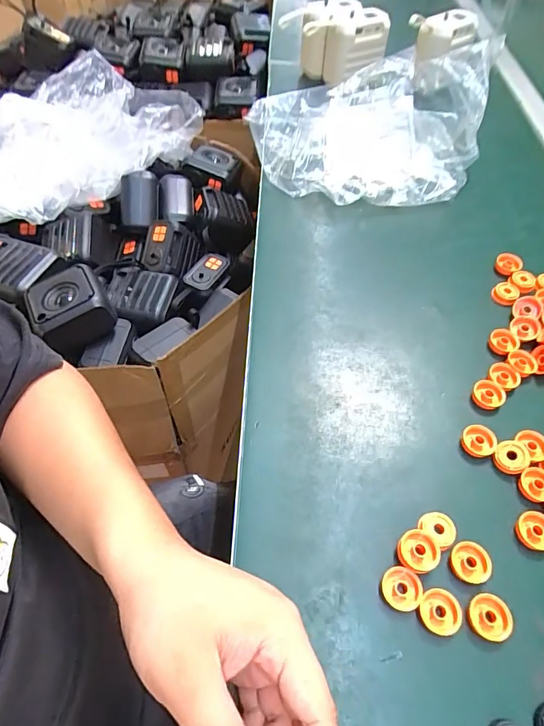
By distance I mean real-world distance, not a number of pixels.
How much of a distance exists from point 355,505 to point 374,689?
11.0 cm

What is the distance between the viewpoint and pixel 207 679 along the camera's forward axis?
0.632 feet

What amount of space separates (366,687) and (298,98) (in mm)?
643

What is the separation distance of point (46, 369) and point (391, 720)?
0.330 m

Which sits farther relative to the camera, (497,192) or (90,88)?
(90,88)

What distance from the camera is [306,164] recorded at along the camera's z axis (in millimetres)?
535

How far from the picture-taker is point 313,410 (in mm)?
370

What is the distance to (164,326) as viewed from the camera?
0.563 metres

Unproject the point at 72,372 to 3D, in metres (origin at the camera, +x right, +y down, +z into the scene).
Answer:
(-0.168, 0.008, 0.366)

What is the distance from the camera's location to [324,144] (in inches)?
21.59

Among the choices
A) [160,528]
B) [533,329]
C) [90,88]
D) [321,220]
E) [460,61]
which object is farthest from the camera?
[90,88]

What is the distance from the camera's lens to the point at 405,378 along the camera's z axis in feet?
1.275

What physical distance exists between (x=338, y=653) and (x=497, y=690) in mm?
95

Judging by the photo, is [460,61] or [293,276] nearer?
[293,276]

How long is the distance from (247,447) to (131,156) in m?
0.524

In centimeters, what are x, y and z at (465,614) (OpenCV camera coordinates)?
(12.5, 16.3, 28.1)

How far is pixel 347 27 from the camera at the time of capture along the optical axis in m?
0.636

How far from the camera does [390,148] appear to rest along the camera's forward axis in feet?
1.730

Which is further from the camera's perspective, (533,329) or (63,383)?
(533,329)

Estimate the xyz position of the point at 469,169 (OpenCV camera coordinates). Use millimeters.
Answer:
(245, -239, 536)

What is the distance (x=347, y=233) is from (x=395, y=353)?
0.177 metres

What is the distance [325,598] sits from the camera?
0.289 metres

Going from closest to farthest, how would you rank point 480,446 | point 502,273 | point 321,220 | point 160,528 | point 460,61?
1. point 160,528
2. point 480,446
3. point 502,273
4. point 321,220
5. point 460,61
